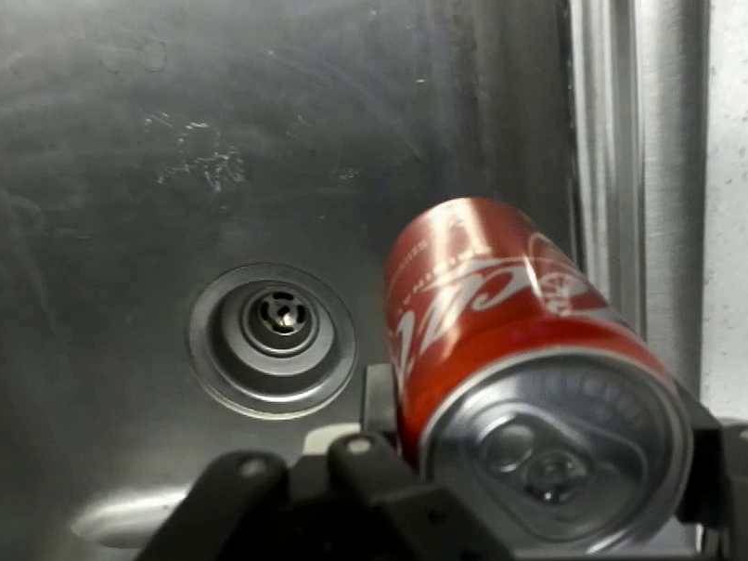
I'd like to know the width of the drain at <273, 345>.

About 0.109 m, judging by the image.

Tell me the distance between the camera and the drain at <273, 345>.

I'd estimate 0.453 m.

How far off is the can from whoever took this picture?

Estimated at 0.133 m.

